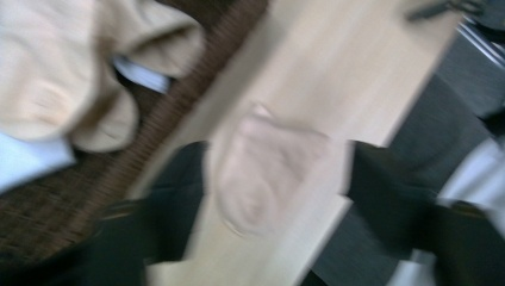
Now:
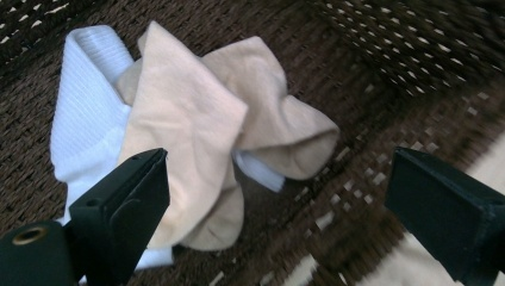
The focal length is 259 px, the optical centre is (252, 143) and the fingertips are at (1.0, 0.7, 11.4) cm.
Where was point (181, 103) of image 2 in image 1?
[40, 8]
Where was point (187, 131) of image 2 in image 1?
[53, 35]
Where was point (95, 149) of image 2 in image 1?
out of view
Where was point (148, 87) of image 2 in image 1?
out of view
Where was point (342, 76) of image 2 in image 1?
out of view
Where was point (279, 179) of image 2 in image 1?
[162, 79]
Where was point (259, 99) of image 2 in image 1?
[119, 2]
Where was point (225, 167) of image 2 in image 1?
[91, 60]
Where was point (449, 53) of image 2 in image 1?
out of view
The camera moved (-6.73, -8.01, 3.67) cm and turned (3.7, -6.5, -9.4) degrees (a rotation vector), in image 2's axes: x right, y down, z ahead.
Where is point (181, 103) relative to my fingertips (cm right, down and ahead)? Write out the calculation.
In image 1: (40, 8)
Lens distortion: small
Without the rotation = (40, 8) rotated by (-3.7, 6.5, 9.4) degrees = (111, 11)
Disparity in y = 11 - 103 = -92 px
Pixels from centre = 11 - 143 = -132 px
Depth = (focal length × move down - pixels from centre × move ahead) / disparity = (259 × (-8.01) - (-132) × 3.67) / (-92) = (-2074.59 - (-484.44)) / (-92) = -1590.15 / (-92) = 17.3 cm
Right of the camera = (x - centre x) × depth / focal length = (181 - 252) × 17.3 / 259 = -4.7 cm
Down from the camera = (y - centre y) × depth / focal length = (103 - 143) × 17.3 / 259 = -2.7 cm
Offset = (right, down, depth) - fingertips = (-4.7, -2.7, 17.3) - (1.0, 0.7, 11.4) = (-5.7, -3.4, 5.9) cm
Would the fingertips close on that exact spot? no
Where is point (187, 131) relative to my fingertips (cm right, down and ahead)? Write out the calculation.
In image 1: (53, 35)
Lens distortion: small
Without the rotation = (53, 35) rotated by (-3.7, 6.5, 9.4) degrees = (117, 35)
Disparity in y = 35 - 131 = -96 px
Pixels from centre = 35 - 143 = -108 px
Depth = (focal length × move down - pixels from centre × move ahead) / disparity = (259 × (-8.01) - (-108) × 3.67) / (-96) = (-2074.59 - (-396.36)) / (-96) = -1678.23 / (-96) = 17.5 cm
Right of the camera = (x - centre x) × depth / focal length = (187 - 252) × 17.5 / 259 = -4.4 cm
Down from the camera = (y - centre y) × depth / focal length = (131 - 143) × 17.5 / 259 = -0.8 cm
Offset = (right, down, depth) - fingertips = (-4.4, -0.8, 17.5) - (1.0, 0.7, 11.4) = (-5.4, -1.5, 6.1) cm
Would the fingertips close on that exact spot? no
